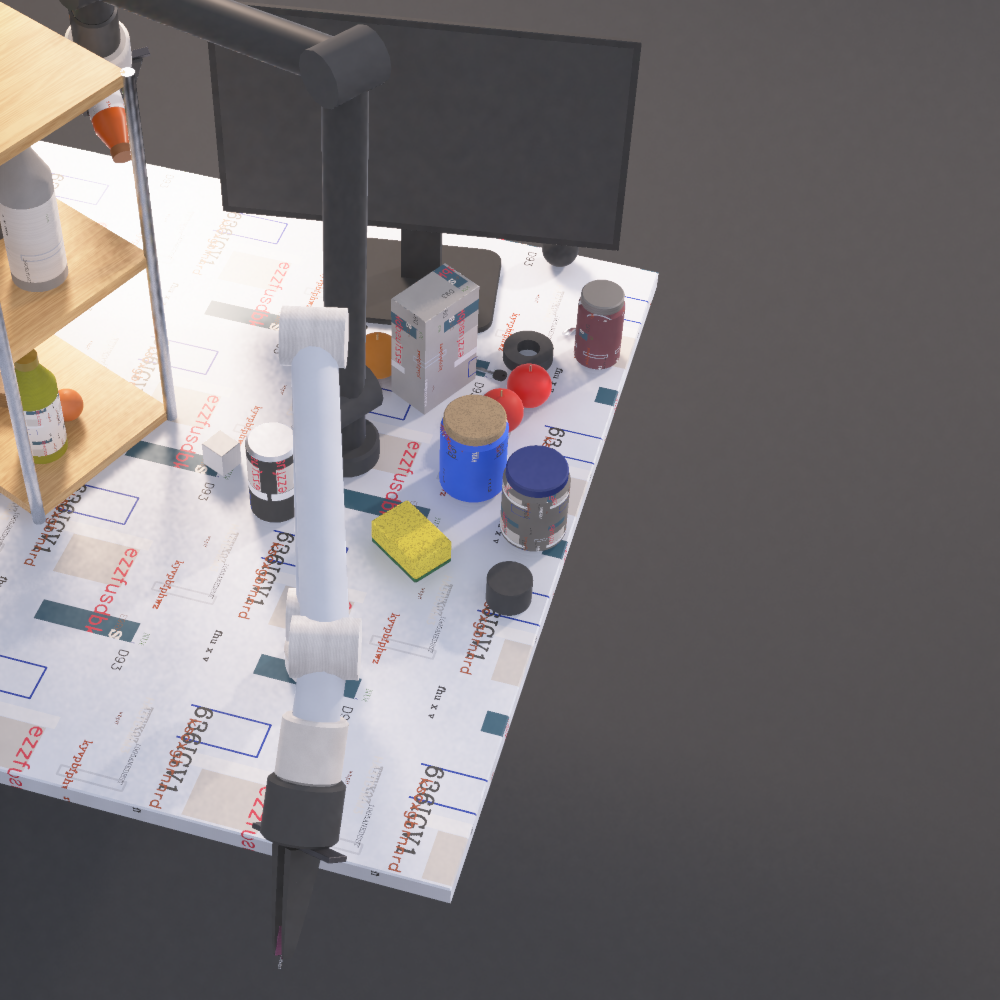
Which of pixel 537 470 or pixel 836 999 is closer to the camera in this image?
pixel 537 470

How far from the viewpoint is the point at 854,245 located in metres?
3.790

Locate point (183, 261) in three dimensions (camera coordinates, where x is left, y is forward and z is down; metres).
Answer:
(0.450, 2.750, -0.339)

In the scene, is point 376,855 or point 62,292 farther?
point 62,292

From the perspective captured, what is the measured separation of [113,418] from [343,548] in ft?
2.281

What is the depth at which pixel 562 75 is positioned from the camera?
2.434m

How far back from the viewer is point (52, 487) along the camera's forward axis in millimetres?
2438

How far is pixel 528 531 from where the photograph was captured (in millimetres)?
2383

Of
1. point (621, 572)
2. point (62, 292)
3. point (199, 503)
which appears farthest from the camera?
point (621, 572)

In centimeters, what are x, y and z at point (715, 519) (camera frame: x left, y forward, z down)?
(-36.8, 330.4, 3.3)

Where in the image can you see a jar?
(473, 448)

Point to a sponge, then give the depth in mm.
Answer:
[411, 541], 2371 mm

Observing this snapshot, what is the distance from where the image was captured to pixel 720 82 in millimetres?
4125

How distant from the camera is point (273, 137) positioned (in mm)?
2557

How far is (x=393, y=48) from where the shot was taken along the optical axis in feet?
7.976

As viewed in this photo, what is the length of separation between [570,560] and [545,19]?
1544 mm

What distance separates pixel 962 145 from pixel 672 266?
745 mm

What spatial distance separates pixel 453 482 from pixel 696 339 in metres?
1.259

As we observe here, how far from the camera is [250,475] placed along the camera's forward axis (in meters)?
2.382
